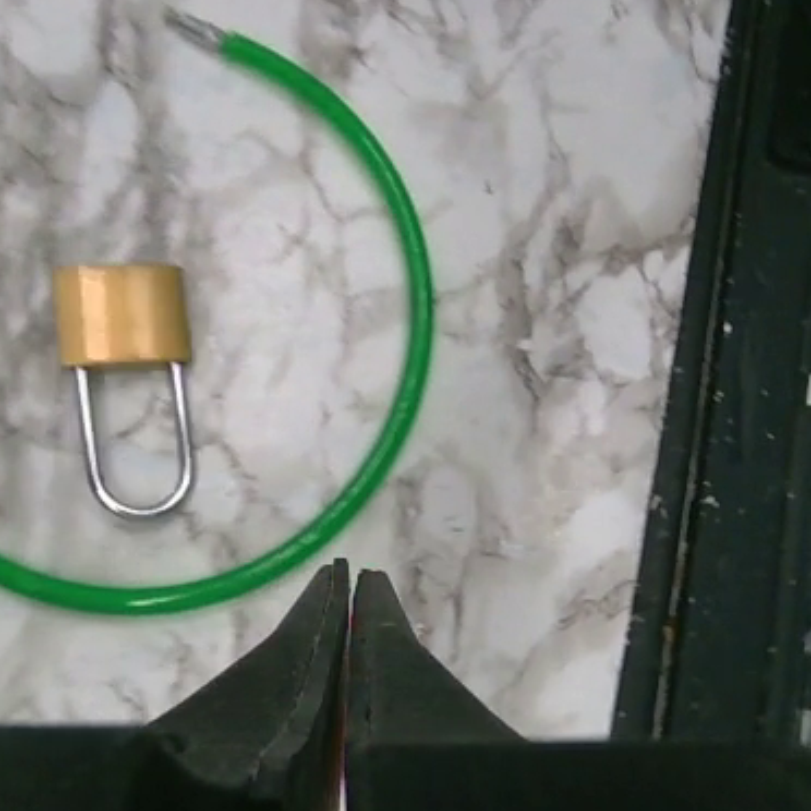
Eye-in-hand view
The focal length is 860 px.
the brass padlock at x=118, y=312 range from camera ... 370 millimeters.
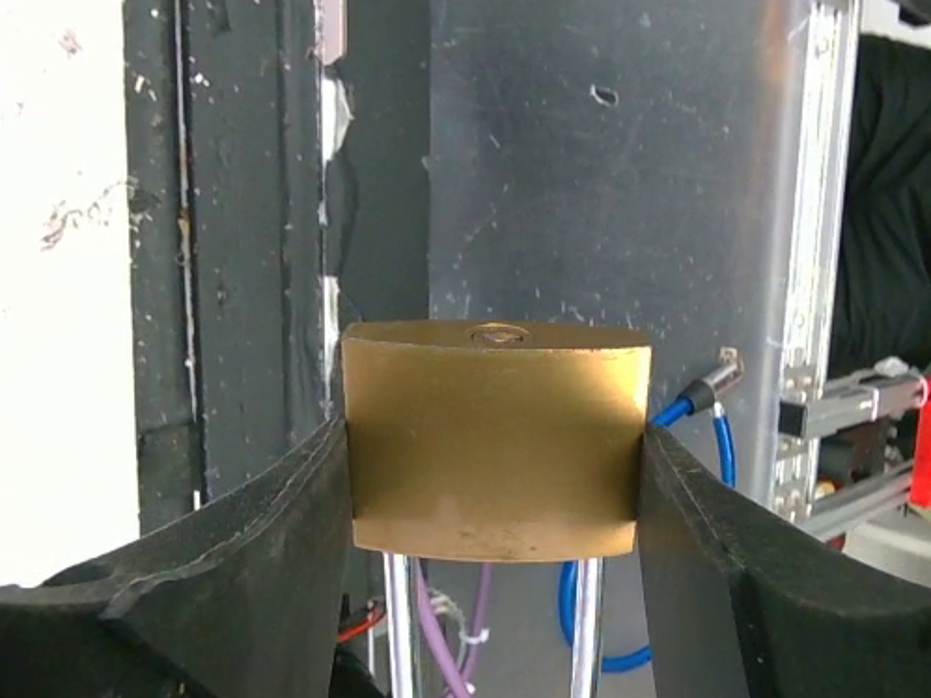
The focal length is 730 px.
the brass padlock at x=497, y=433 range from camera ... 131 millimeters.
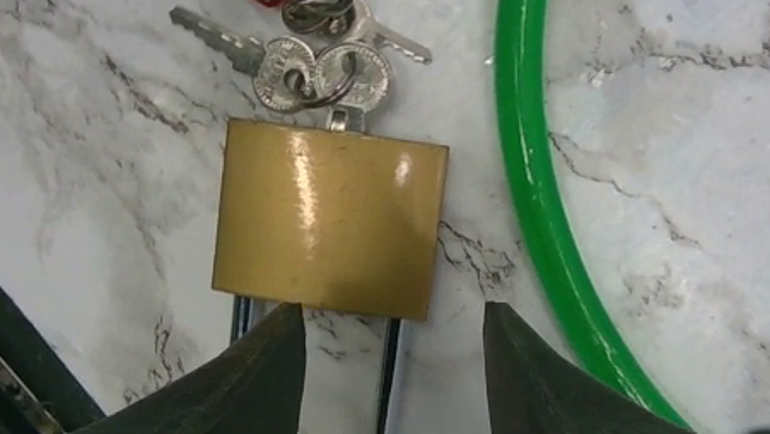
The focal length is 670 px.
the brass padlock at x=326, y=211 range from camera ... 167 millimeters.
